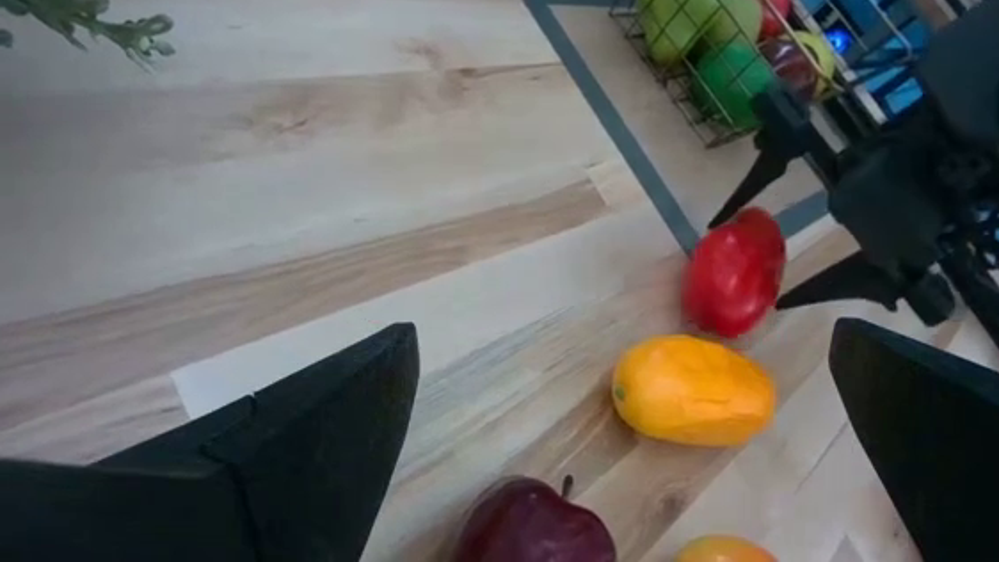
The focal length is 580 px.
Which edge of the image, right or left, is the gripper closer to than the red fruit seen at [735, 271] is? left
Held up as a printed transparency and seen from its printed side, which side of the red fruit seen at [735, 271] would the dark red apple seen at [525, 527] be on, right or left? left
